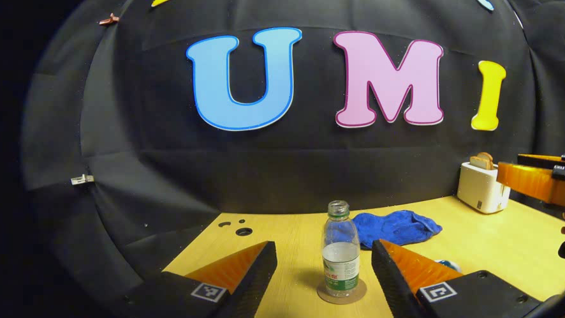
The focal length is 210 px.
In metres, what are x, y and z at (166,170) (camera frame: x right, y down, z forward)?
(-0.425, 0.049, 0.657)

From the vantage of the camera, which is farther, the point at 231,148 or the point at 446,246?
the point at 231,148

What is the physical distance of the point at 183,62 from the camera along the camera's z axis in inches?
19.84

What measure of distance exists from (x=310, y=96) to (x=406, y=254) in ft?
1.593

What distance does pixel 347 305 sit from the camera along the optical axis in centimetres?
27.2

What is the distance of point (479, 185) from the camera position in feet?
1.473

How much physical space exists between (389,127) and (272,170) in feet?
1.225

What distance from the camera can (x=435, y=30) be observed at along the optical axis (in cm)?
38.4

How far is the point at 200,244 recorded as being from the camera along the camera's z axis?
537 millimetres

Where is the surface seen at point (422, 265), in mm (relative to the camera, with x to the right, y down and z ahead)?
(79, 75, 86)

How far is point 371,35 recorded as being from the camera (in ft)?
1.417

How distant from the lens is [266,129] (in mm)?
561

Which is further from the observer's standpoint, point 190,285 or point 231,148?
point 231,148

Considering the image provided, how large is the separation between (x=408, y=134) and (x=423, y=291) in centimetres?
58.6

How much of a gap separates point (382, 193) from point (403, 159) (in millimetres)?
149

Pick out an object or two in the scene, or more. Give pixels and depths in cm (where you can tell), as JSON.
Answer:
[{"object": "white toaster", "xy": [481, 189], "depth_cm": 43.4}, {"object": "wooden table", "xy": [510, 242]}, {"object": "blue cloth", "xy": [395, 227], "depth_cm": 47.7}, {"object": "clear water bottle", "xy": [340, 252]}, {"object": "round brown coaster", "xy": [342, 294], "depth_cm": 28.4}]

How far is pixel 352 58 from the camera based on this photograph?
463 millimetres

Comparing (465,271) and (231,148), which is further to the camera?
(231,148)
